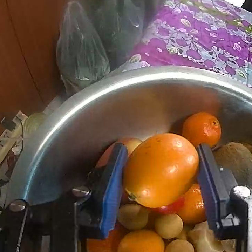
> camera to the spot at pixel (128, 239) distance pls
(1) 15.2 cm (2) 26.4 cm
(1) 15.2 cm
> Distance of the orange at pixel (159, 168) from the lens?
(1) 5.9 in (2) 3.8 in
(2) 3.8 in
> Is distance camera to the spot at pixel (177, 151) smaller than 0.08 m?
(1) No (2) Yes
(1) No
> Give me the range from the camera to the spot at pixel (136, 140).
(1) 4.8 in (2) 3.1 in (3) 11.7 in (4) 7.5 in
(4) 7.5 in
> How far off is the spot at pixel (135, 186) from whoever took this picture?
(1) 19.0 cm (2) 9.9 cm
(2) 9.9 cm
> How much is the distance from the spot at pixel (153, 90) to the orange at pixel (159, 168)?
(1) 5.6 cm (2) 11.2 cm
(2) 11.2 cm
